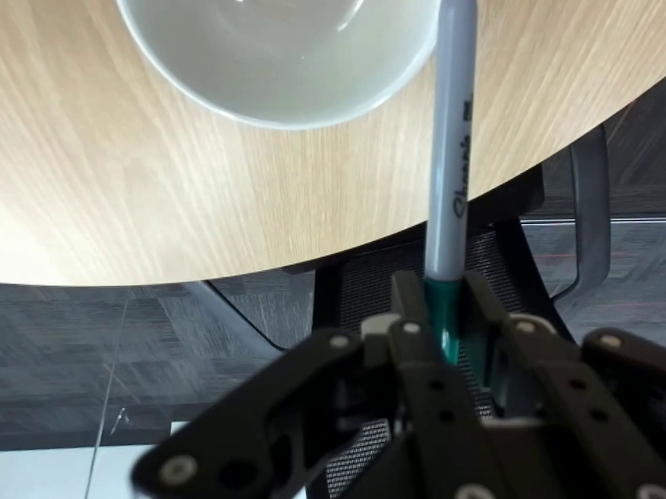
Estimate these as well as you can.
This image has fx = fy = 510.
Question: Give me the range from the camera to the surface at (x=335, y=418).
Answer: 12.1 cm.

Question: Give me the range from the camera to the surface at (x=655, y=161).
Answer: 156.8 cm.

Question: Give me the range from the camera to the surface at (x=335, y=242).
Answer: 46.0 cm.

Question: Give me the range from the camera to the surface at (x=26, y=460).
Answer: 348.7 cm.

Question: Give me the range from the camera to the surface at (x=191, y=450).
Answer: 8.8 cm.

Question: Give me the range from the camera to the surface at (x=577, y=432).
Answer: 8.4 cm.

